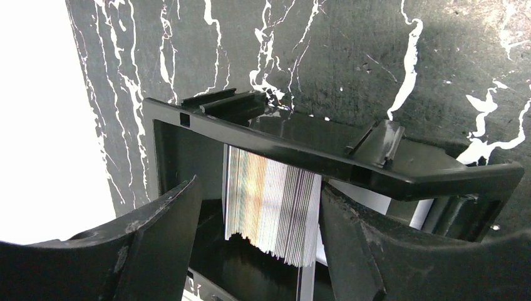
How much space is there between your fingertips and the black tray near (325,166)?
2.0 inches
